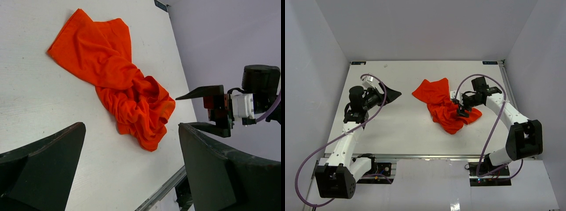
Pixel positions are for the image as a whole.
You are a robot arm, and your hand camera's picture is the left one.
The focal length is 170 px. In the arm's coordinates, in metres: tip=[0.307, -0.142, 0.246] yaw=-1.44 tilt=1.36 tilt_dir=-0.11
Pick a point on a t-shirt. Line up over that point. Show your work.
T-shirt: pixel (110, 70)
Where the gripper would land: (34, 149)
Gap right in the picture ≈ 0.118 m
Gap up in the picture ≈ 0.197 m
Picture right, in the arm's axes = (cos(yaw), sin(yaw)) = (cos(-1.44), sin(-1.44)) = (0.130, -0.991)
Picture up, in the arm's axes = (-sin(yaw), cos(yaw)) = (0.991, 0.130)
Move = gap right · picture right + gap up · picture up = 0.118 · (0.130, -0.991) + 0.197 · (0.991, 0.130) = (0.211, -0.091) m
Target = tip + move = (0.307, -0.142) + (0.211, -0.091) = (0.518, -0.233) m
Length of the move = √(0.211² + (-0.091)²) = 0.230 m
Already lined up (within 0.02 m)? 0.230 ≥ 0.02, so no
